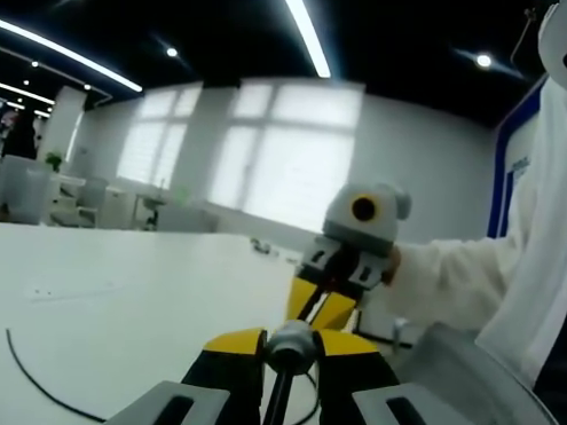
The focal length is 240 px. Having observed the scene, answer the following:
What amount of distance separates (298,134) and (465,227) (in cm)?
206.1

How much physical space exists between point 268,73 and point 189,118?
126.4 cm

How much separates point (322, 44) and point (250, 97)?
127.3 cm

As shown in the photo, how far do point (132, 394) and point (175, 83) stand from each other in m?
4.11

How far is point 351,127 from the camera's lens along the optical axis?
2.41 m

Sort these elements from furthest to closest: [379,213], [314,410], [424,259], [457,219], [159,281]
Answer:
[457,219] > [159,281] > [314,410] > [424,259] > [379,213]

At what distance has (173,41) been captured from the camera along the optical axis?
7.543 ft

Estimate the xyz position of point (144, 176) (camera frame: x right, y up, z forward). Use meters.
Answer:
(-2.125, 0.557, 3.257)

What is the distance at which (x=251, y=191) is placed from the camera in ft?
8.81

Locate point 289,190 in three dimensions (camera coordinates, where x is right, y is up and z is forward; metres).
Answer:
(0.060, 0.231, 2.559)

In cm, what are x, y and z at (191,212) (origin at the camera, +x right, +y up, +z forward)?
(-68.6, 0.3, 172.4)

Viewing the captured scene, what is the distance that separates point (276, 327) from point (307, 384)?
23.9 centimetres

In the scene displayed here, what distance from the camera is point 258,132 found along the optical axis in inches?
107.25

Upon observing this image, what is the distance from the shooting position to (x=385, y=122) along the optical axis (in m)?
2.30

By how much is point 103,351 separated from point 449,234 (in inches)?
103.60

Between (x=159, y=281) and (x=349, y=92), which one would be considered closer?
(x=159, y=281)

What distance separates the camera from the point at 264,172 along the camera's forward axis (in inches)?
104.73

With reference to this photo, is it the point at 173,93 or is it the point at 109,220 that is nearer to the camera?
the point at 109,220

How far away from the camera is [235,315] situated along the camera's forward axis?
0.61 meters

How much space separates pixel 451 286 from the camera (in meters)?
0.25

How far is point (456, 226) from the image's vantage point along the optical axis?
6.541 feet

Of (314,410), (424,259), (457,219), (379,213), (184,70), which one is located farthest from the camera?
(184,70)

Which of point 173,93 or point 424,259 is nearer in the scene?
point 424,259
